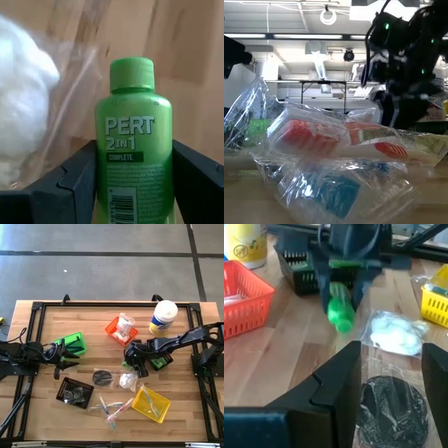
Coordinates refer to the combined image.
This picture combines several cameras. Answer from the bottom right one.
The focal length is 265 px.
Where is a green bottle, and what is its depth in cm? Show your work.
Pixel: (338, 312)
Opposite edges: (327, 306), (352, 308)
Apparent size = √((352 - 327)² + (308 - 306)²) = 25 px
True size ≈ 3.5 cm
Depth = focal length × true size / apparent size = 265 × 3.5 / 25 = 37.1 cm
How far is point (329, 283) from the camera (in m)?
0.362
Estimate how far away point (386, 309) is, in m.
0.459
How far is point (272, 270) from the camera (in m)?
0.508
